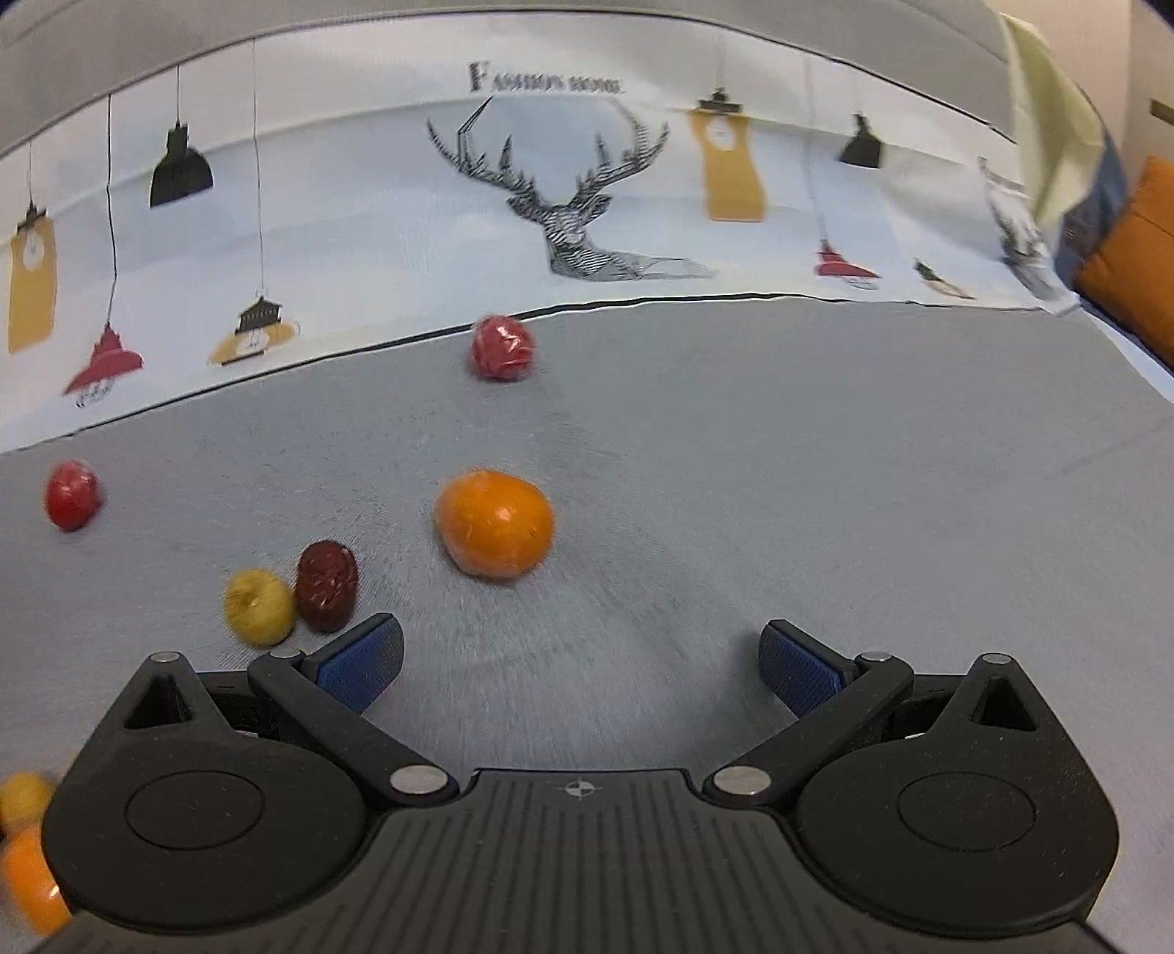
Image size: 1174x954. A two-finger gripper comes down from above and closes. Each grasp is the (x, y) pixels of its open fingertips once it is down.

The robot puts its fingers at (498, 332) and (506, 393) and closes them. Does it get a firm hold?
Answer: Yes

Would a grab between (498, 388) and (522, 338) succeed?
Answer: Yes

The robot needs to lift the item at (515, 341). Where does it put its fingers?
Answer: [[439, 346], [569, 376]]

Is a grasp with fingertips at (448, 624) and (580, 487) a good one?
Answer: Yes

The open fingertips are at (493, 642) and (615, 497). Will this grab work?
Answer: No

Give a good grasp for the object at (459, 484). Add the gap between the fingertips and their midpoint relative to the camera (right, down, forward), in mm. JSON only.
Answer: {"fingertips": [[423, 505], [564, 568]], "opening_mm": 57, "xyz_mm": [-31, 14, 181]}

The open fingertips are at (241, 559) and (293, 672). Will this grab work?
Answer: Yes

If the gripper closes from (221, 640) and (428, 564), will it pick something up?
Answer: No

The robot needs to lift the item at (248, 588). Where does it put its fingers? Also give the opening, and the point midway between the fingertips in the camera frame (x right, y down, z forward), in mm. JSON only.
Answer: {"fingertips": [[192, 637], [404, 552]], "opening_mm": 83, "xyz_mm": [-95, 34, 161]}

